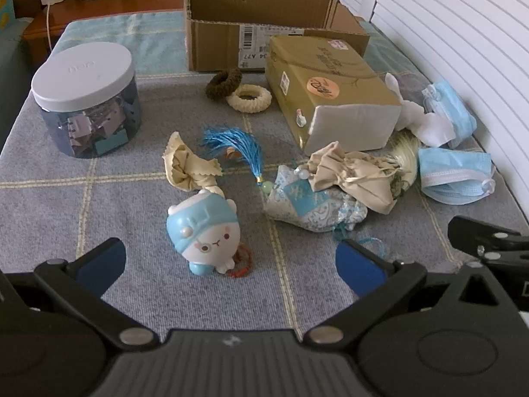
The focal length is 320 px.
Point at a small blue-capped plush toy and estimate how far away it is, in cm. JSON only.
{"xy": [202, 224], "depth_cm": 19.2}
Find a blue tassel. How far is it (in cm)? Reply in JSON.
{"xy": [216, 138], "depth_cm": 28.7}
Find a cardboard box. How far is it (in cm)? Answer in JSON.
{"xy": [226, 39], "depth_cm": 34.1}
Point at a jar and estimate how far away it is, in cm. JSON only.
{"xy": [84, 89], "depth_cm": 23.6}
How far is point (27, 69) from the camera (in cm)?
65.6
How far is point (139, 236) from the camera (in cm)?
23.0
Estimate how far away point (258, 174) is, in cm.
25.9
